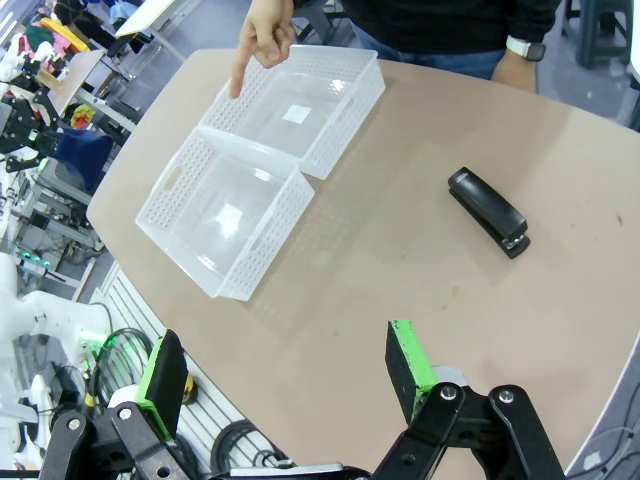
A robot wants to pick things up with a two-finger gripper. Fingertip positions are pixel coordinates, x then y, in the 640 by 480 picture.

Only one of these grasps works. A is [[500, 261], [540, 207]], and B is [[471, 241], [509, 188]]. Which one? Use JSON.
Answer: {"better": "B", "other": "off_balance"}

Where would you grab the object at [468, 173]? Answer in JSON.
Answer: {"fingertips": [[465, 234], [512, 190]]}

